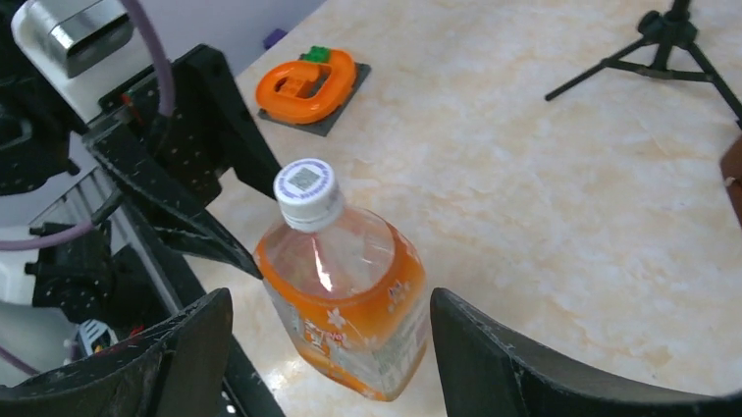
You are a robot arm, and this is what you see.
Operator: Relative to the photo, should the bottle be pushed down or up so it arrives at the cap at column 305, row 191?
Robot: Up.
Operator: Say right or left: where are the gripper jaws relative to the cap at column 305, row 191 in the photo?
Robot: Right.
